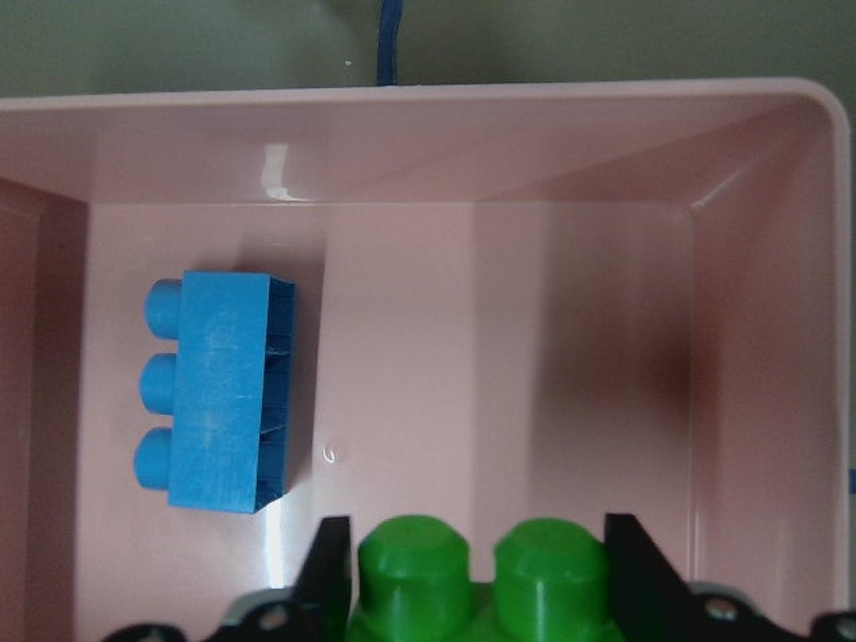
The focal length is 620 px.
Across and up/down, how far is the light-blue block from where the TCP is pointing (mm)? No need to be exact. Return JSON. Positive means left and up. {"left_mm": 95, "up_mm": 21}
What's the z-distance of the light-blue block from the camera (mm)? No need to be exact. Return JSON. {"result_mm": 248}
